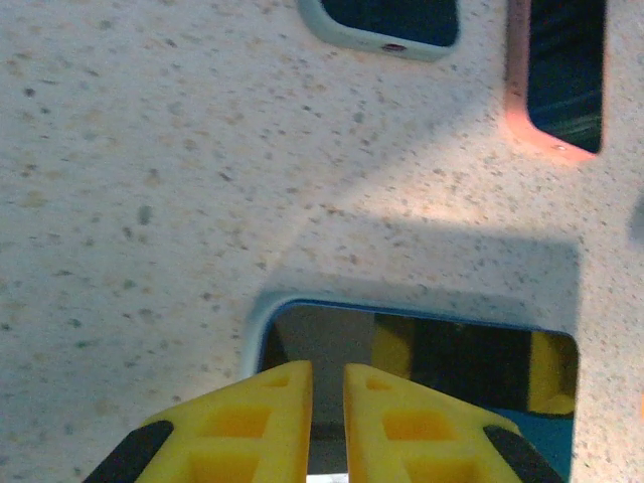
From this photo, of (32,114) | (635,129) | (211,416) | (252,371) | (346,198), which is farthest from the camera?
(635,129)

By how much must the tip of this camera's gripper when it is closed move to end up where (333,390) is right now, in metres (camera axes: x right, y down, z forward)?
(0.003, 0.015, 0.036)

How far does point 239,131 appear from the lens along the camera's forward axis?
12.7cm

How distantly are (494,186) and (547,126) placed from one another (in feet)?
0.14

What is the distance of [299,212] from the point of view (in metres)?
0.14

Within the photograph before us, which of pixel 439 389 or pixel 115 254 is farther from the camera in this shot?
pixel 439 389

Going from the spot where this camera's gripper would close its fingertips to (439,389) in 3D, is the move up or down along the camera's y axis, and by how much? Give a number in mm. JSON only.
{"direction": "down", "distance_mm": 22}

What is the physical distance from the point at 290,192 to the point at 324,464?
3.59 inches

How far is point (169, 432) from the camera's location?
6.0cm

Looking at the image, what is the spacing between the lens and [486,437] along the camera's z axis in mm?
59

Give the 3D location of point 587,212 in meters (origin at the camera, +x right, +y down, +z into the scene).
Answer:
(0.152, -0.016, 0.222)

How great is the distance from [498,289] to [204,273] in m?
0.13

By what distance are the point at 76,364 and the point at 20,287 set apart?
0.02 m

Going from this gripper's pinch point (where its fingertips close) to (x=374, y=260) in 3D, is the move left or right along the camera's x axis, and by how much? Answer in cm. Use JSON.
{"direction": "right", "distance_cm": 1.9}

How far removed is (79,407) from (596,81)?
27.9 cm

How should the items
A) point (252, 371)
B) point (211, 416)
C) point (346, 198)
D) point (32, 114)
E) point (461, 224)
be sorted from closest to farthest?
point (211, 416) → point (32, 114) → point (252, 371) → point (346, 198) → point (461, 224)

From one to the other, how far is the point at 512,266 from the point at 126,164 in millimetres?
169

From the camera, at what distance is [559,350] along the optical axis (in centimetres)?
17.8

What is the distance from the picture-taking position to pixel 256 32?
132 millimetres

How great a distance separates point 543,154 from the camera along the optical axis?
20.6 cm

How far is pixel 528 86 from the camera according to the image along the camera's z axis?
0.19 m

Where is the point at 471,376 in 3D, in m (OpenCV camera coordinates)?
(0.059, 0.054, 0.154)

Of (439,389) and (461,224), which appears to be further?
(461,224)

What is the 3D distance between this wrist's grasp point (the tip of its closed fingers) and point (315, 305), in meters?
0.04

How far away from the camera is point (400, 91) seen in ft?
0.53

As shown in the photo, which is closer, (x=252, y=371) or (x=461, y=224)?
(x=252, y=371)

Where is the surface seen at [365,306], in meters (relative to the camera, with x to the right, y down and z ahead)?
(0.015, 0.023, 0.138)
